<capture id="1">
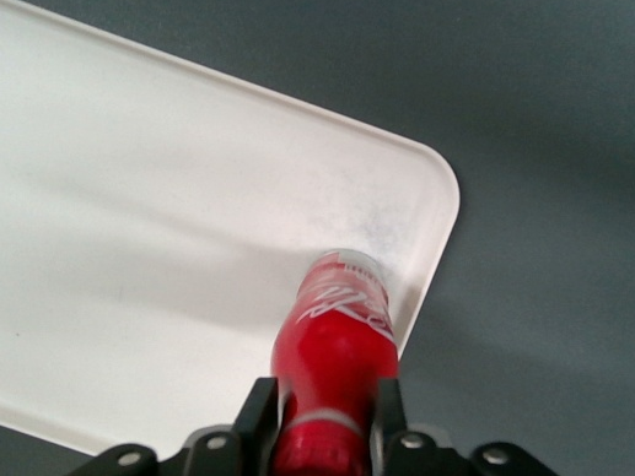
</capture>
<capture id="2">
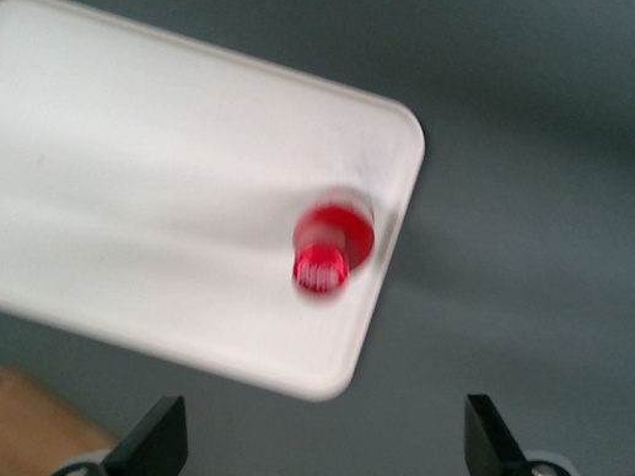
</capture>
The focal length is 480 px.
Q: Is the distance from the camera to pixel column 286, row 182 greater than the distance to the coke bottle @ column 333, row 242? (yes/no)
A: Yes.
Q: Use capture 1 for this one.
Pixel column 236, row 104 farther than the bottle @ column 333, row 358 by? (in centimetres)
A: 12.7 centimeters.
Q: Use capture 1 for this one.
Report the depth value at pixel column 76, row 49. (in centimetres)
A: 29.2 centimeters.
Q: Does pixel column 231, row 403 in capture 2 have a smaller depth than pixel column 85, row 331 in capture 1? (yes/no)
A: No.
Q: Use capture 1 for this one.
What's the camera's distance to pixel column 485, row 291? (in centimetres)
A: 29.5 centimeters.
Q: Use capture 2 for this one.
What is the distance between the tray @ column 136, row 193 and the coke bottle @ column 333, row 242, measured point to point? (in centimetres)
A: 24.6 centimeters.
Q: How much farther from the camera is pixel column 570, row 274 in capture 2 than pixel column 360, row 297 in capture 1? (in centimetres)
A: 19.5 centimeters.
